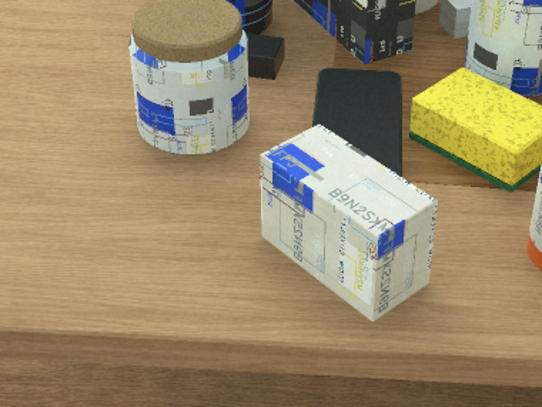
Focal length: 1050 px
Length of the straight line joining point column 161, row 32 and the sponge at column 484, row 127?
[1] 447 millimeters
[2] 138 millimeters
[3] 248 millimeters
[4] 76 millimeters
3
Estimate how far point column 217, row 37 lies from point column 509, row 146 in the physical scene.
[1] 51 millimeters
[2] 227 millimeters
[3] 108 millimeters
2
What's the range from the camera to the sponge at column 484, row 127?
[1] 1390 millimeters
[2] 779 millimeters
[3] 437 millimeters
2
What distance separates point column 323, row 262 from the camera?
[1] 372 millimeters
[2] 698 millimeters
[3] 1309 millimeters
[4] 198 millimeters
2
